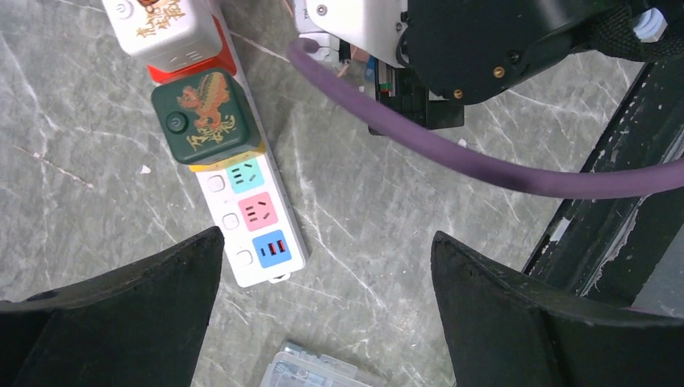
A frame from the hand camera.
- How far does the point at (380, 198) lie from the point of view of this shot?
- 389 mm
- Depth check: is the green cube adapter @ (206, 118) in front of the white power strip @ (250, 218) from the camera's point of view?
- yes
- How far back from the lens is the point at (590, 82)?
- 369 mm
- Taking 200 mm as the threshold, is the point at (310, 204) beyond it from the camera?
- yes
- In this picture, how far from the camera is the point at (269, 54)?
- 376 mm
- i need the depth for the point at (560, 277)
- 391 mm
